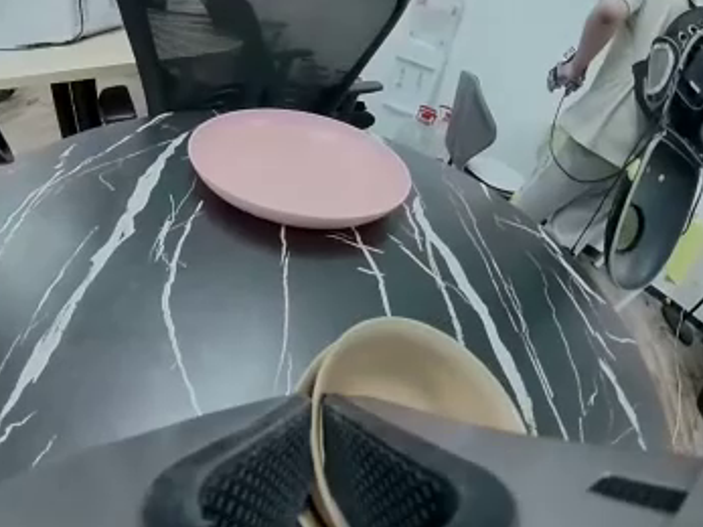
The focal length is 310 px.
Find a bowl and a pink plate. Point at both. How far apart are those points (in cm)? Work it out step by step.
Bowl: at (422, 365), depth ≈ 14.5 cm
Pink plate: at (298, 169), depth ≈ 35.2 cm
Difference across the image ≈ 16.9 cm
Depth difference = 35.2 - 14.5 = 20.7 cm
Distance = sqrt(difference across the image^2 + depth difference^2) = sqrt(16.9^2 + 20.7^2) = 26.7 cm
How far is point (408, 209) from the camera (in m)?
0.347
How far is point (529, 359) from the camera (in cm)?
22.0
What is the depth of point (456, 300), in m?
0.255
